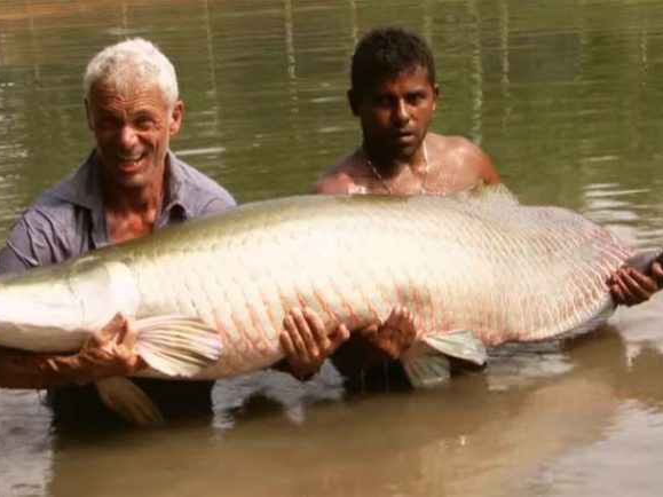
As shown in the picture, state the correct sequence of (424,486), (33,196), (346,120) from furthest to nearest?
(346,120) → (33,196) → (424,486)

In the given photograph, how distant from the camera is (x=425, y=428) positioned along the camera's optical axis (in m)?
4.33

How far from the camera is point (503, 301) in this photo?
461 centimetres

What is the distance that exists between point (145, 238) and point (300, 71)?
29.2 ft

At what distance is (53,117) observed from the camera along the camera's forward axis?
36.6ft

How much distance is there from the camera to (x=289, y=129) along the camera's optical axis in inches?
381

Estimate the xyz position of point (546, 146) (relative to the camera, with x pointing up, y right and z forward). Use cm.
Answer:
(57, 121, 870)

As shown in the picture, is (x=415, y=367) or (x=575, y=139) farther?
(x=575, y=139)

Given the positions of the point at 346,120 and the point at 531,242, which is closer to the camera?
the point at 531,242

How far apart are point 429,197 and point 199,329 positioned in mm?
947

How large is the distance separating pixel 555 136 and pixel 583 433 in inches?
193

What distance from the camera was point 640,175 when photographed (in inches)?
306

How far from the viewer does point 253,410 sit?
4.58 meters

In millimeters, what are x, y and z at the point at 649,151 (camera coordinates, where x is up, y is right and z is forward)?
(519, 1708, 8335)

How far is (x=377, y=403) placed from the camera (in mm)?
4570

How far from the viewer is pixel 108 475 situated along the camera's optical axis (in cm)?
411

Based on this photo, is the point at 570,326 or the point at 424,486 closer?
the point at 424,486

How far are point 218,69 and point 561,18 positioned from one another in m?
4.35

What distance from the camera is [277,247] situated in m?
4.16

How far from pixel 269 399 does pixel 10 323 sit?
1.13 meters

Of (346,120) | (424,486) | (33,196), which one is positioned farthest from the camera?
(346,120)

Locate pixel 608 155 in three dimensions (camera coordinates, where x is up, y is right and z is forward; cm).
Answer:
(50, 148, 830)

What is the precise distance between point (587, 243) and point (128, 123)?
5.27 feet
